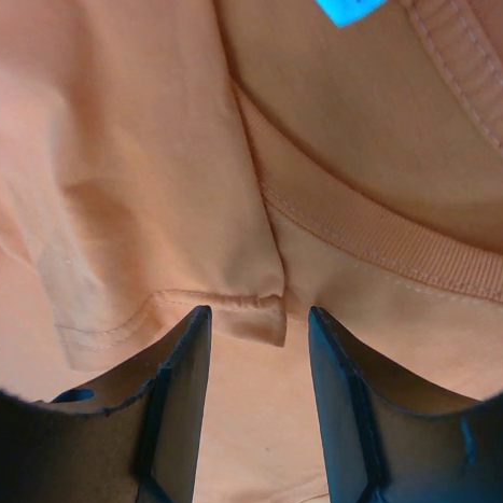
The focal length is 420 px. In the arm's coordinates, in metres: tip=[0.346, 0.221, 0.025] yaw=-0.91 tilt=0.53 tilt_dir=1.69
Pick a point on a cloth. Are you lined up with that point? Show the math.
Cloth: pixel (131, 162)
Where the gripper would land: (266, 307)
Error right in the image ≈ -0.051 m
Error up in the image ≈ 0.047 m
Image right, in the arm's axes = (cos(yaw), sin(yaw)) = (cos(-0.91), sin(-0.91)) = (0.614, -0.790)
Image up, in the arm's axes = (-sin(yaw), cos(yaw)) = (0.790, 0.614)
Move = error right × image right + error up × image up = -0.051 × (0.614, -0.790) + 0.047 × (0.790, 0.614) = (0.006, 0.069) m
Target = tip + move = (0.346, 0.221) + (0.006, 0.069) = (0.352, 0.290) m
Distance to move = √(0.006² + 0.069²) = 0.069 m
Lined up (within 0.02 m)? 0.069 ≥ 0.02, so no
